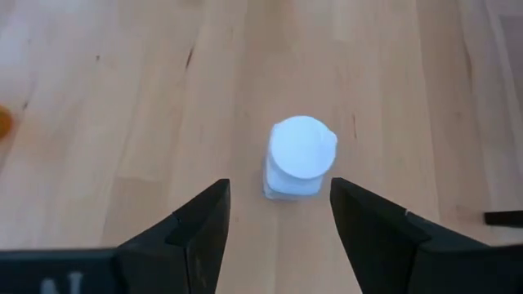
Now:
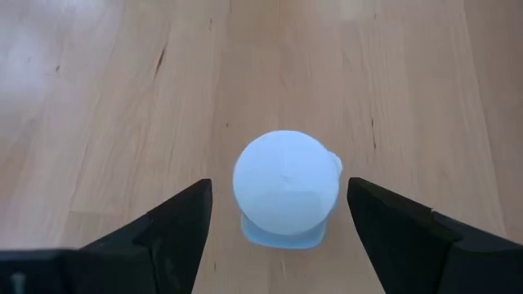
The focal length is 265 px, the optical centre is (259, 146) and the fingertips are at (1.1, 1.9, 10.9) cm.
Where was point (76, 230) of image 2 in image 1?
[122, 193]
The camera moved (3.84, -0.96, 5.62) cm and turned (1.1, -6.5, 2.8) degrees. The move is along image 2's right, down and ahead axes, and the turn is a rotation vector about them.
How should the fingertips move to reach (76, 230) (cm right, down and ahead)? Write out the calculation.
Same point in image 1: (122, 193)
Lens distortion: small
Corrected for the turn = (122, 193) rotated by (-1.1, 6.5, -2.8) degrees = (160, 201)
Shift in x = 160 - 76 = 84 px
Pixels from centre = 160 - 259 = -99 px
Depth = (focal length * move right - pixels from centre * move ahead) / shift = (265 * 3.84 - (-99) * 5.62) / 84 = (1017.6 - (-556.38)) / 84 = 1573.98 / 84 = 18.7 cm
Right of the camera ~ -13.1 cm
Down from the camera ~ 6.1 cm
From the fingertips = (right, down, depth) - fingertips = (-13.1, 6.1, 18.7) - (1.1, 1.9, 10.9) = (-14.2, 4.2, 7.8) cm
If I closed now, would that point be between the fingertips? no
